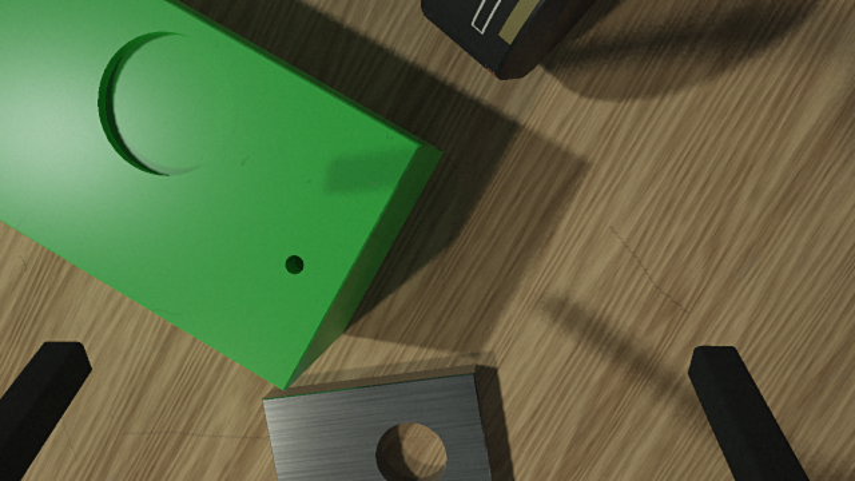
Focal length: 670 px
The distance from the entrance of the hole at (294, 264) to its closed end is 0.008 metres.
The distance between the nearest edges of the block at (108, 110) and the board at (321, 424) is 0.017 metres.
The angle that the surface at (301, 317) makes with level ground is 0 degrees.
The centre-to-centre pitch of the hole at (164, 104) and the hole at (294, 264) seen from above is 0.053 metres.
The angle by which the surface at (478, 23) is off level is 63 degrees.
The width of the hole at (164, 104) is 0.036 metres.
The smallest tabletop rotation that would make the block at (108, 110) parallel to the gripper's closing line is 29 degrees.
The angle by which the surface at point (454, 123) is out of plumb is 90 degrees.
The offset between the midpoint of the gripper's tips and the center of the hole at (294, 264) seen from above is 0.034 metres.
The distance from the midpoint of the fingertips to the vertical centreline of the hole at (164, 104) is 0.083 metres.
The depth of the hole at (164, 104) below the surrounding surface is 0.003 metres.
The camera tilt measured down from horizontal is 81 degrees.
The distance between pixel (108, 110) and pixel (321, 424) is 0.121 metres.
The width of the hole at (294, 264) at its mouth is 0.005 metres.
